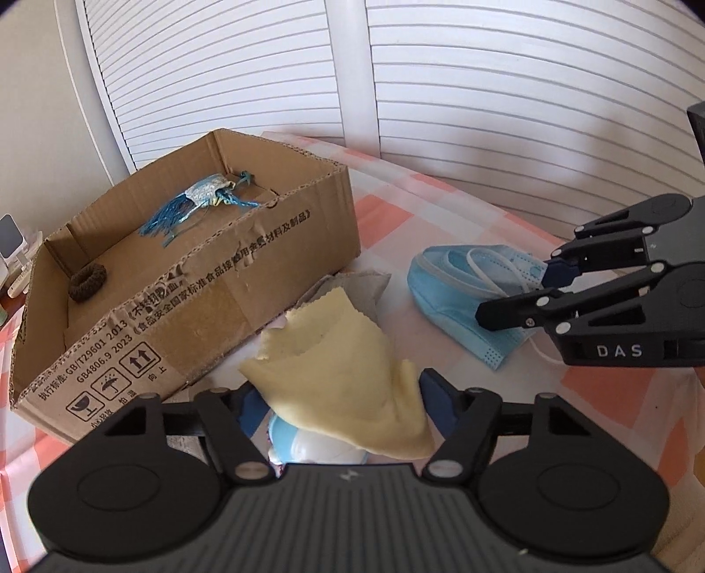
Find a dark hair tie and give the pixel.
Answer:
(88, 284)

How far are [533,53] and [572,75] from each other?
0.047 m

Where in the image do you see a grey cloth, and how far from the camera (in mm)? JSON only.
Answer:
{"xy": [357, 287], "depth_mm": 205}

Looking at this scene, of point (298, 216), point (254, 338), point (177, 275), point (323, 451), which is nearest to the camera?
point (323, 451)

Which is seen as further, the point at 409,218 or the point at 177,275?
the point at 409,218

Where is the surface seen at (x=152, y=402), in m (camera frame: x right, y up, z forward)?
(-0.059, -0.032, 0.083)

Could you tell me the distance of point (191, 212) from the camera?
0.302 m

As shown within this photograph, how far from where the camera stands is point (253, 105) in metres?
0.471

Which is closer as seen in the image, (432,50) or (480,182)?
(432,50)

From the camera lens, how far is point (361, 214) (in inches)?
11.18

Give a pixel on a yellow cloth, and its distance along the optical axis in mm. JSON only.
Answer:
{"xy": [339, 370], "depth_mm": 131}

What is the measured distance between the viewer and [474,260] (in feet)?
0.564

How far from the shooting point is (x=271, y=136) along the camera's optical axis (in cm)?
47.7

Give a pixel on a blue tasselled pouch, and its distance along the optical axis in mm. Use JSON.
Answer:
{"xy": [198, 203], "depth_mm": 302}

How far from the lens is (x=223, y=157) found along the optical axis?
0.356m

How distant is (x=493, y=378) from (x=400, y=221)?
0.504ft

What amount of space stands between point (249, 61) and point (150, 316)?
1.538 feet

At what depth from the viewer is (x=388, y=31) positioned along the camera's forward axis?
0.279 meters

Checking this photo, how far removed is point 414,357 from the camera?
0.608ft

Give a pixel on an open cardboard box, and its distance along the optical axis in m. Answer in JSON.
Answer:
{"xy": [220, 282], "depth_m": 0.168}

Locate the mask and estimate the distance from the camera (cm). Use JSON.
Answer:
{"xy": [458, 300], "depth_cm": 17.7}

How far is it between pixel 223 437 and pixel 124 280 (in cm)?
26.3

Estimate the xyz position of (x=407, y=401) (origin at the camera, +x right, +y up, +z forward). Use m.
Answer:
(0.025, -0.044, 0.131)
